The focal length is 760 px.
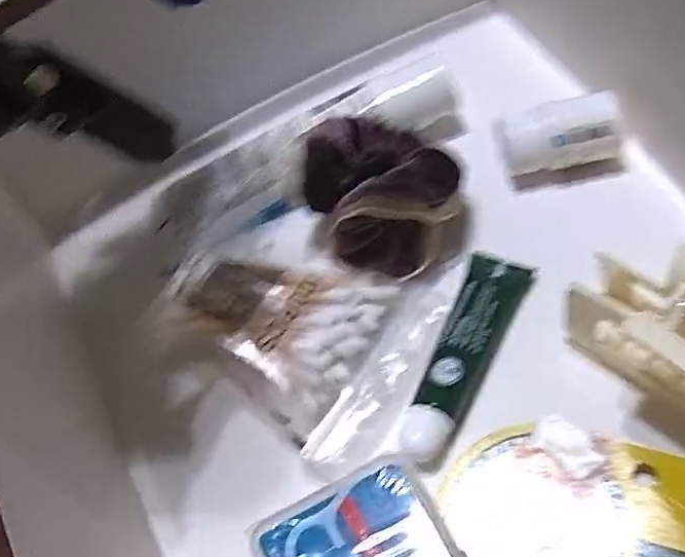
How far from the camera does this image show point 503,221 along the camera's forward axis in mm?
296

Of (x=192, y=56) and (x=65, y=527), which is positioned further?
(x=192, y=56)

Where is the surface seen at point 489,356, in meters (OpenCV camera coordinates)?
(0.050, 0.026, 0.260)

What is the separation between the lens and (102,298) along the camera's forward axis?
322mm

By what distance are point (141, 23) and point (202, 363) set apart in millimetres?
143

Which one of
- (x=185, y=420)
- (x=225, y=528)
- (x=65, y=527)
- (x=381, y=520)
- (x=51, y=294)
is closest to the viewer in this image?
(x=65, y=527)

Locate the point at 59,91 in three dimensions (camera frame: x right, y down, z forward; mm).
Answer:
(-72, -50, 183)

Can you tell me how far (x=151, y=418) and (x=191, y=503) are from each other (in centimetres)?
4.0

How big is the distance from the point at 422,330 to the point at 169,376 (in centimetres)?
9.9

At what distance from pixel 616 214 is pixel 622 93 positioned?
0.052 meters

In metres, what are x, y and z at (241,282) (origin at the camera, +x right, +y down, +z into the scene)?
(-0.036, 0.001, 0.272)

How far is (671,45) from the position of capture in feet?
0.803

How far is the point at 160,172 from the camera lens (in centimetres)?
35.4

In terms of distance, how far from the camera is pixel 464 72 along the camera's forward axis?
345 mm

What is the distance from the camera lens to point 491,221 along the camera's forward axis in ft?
0.974

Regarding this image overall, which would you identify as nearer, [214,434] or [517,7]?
[214,434]

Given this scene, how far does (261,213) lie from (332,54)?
0.095m

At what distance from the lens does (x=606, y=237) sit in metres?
0.282

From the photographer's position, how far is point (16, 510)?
16.7cm

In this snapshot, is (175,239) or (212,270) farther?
(175,239)

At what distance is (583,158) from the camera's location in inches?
11.44

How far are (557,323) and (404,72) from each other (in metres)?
0.124

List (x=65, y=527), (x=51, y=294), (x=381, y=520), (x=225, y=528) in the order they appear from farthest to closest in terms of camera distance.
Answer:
(x=51, y=294)
(x=225, y=528)
(x=381, y=520)
(x=65, y=527)
